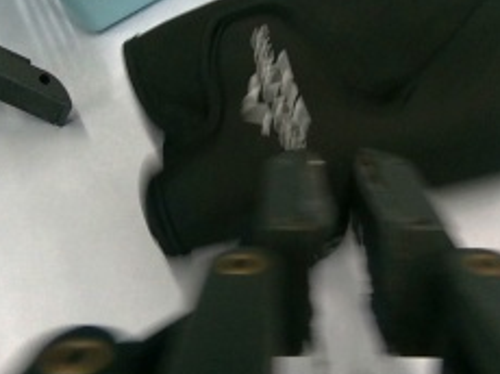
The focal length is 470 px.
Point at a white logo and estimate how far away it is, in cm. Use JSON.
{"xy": [275, 98], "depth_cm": 13.2}
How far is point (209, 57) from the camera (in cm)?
14.5
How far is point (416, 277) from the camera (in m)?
0.074
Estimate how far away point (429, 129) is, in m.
0.118
